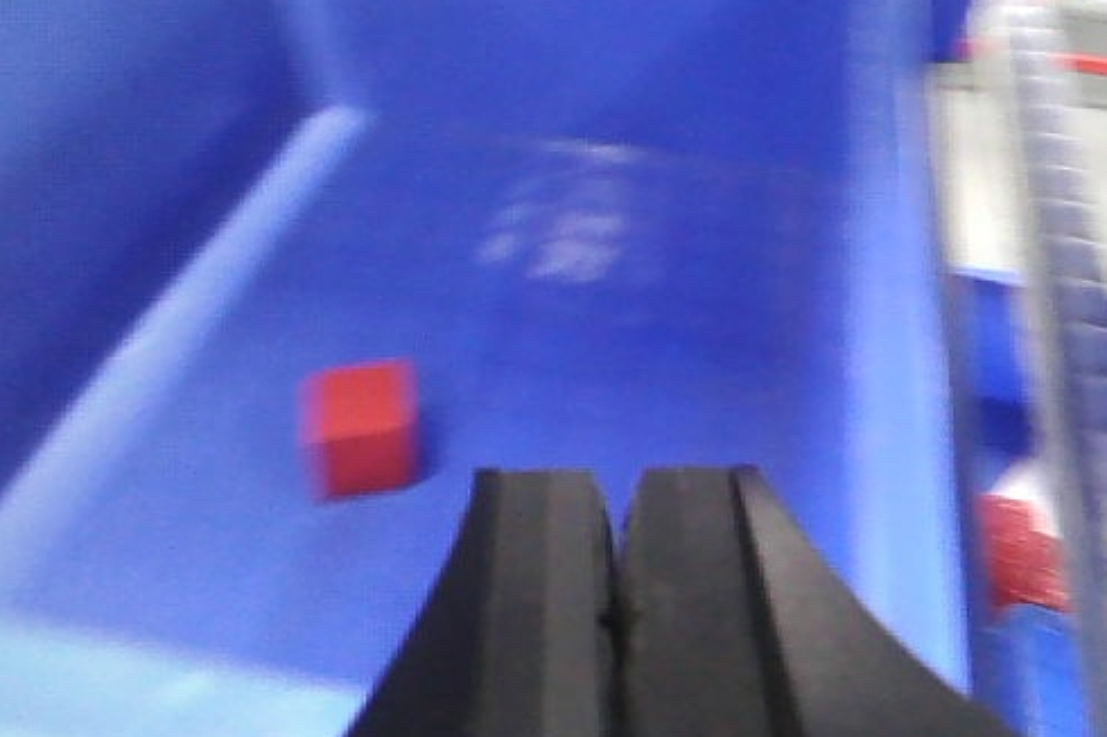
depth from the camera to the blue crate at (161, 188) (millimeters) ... 533
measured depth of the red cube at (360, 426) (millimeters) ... 411
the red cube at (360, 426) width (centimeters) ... 4
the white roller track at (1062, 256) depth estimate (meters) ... 0.59
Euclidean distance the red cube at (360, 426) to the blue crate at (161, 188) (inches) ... 8
